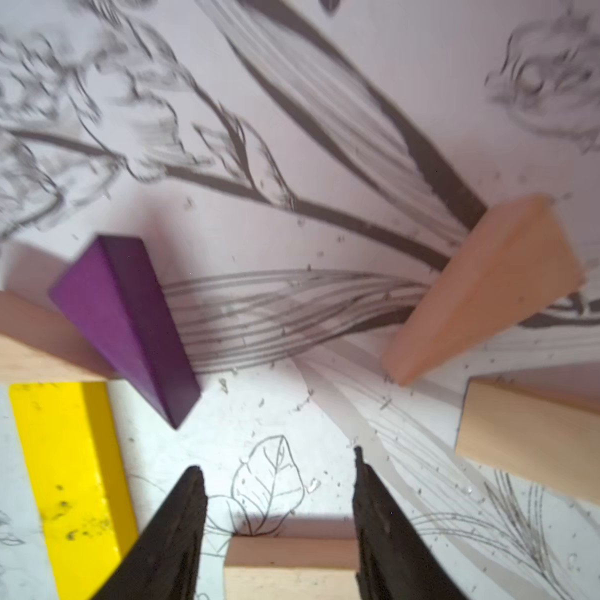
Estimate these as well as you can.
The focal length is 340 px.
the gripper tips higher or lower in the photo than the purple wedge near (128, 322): Lower
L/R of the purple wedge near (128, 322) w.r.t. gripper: Left
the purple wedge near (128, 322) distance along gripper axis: 1.1 in
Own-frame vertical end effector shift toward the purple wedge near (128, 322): Up
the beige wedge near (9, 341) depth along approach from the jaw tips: 1.1 in
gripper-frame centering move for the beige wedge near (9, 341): Left: 3.5 in; up: 1.0 in
